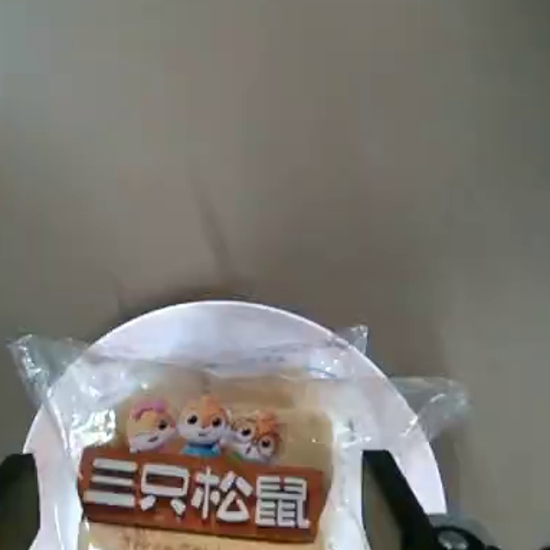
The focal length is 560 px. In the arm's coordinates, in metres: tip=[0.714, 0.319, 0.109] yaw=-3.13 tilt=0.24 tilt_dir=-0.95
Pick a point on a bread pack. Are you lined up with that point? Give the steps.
Bread pack: pixel (203, 488)
Going straight down, the gripper lands at: (212, 444)
Offset right in the image ≈ -0.001 m
Offset up in the image ≈ -0.012 m
Image right, in the arm's axes = (cos(yaw), sin(yaw)) = (cos(-3.13), sin(-3.13)) = (-1.000, -0.012)
Image up, in the arm's axes = (-sin(yaw), cos(yaw)) = (0.012, -1.000)
Move = offset right × image right + offset up × image up = -0.001 × (-1.000, -0.012) + (-0.012) × (0.012, -1.000) = (0.001, 0.012) m
Goal = tip + move = (0.714, 0.319) + (0.001, 0.012) = (0.715, 0.331) m
Length of the move = √(0.001² + 0.012²) = 0.012 m
Lined up (within 0.02 m)? 0.012 < 0.02, so yes
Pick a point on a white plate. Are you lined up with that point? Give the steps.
White plate: pixel (203, 323)
Going straight down, the gripper lands at: (212, 444)
Offset right in the image ≈ -0.018 m
Offset up in the image ≈ 0.033 m
Image right, in the arm's axes = (cos(yaw), sin(yaw)) = (cos(-3.13), sin(-3.13)) = (-1.000, -0.012)
Image up, in the arm's axes = (-sin(yaw), cos(yaw)) = (0.012, -1.000)
Move = offset right × image right + offset up × image up = -0.018 × (-1.000, -0.012) + 0.033 × (0.012, -1.000) = (0.018, -0.033) m
Goal = tip + move = (0.714, 0.319) + (0.018, -0.033) = (0.732, 0.286) m
Length of the move = √(0.018² + (-0.033)²) = 0.038 m
Lined up (within 0.02 m)? 0.038 ≥ 0.02, so no
